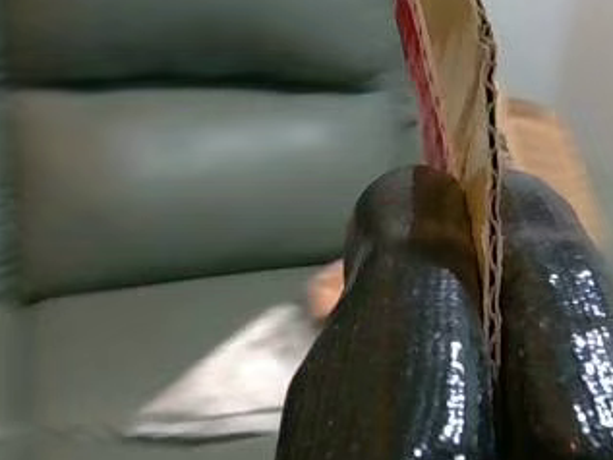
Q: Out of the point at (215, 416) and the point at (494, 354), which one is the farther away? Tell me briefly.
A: I think the point at (215, 416).
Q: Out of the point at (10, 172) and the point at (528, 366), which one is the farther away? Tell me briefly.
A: I think the point at (10, 172).
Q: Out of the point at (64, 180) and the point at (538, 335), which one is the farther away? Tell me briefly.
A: I think the point at (64, 180).
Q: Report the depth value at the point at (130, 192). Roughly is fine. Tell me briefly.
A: That's 94 centimeters.
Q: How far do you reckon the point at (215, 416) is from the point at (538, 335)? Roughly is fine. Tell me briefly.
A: Best guess: 75 centimeters.
